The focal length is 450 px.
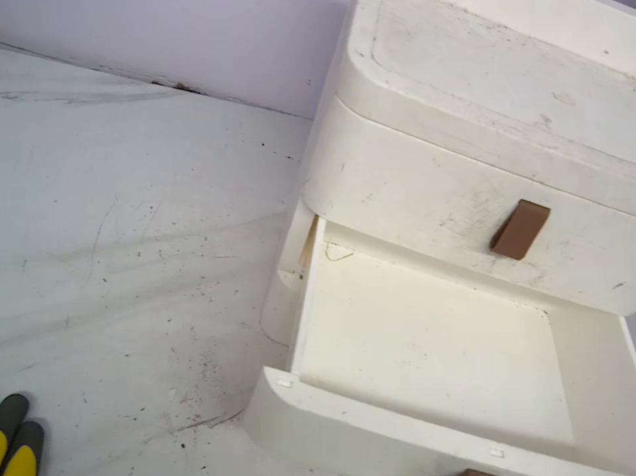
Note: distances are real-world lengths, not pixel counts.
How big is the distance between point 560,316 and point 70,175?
0.499 m

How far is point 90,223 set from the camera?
443mm

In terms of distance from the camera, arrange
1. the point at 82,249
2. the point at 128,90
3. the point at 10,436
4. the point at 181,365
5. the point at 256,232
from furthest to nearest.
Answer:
the point at 128,90, the point at 256,232, the point at 82,249, the point at 181,365, the point at 10,436

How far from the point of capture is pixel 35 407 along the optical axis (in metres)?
0.321

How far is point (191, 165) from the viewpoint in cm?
53.9

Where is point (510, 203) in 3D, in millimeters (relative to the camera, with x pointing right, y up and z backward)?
(117, 19, -279)

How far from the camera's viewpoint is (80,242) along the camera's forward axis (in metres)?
0.426

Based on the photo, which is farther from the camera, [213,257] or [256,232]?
[256,232]

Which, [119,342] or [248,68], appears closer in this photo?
[119,342]

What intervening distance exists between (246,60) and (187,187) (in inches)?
7.93

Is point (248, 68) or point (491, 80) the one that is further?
point (248, 68)

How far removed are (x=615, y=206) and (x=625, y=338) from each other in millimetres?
111

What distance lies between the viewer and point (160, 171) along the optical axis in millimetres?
518

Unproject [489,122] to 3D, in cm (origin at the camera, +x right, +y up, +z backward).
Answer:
(9.3, 5.7, -25.1)

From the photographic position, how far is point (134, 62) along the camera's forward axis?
61.4cm

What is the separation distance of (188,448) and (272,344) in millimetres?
114

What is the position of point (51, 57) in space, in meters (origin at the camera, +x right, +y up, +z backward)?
(-0.350, 0.219, -0.602)

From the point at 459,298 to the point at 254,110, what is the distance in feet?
1.308

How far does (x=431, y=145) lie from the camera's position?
0.262 metres

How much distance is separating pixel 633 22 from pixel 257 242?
373 mm

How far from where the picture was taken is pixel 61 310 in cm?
37.7

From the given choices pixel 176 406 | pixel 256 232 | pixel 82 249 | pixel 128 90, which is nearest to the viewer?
pixel 176 406

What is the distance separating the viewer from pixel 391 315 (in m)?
0.360
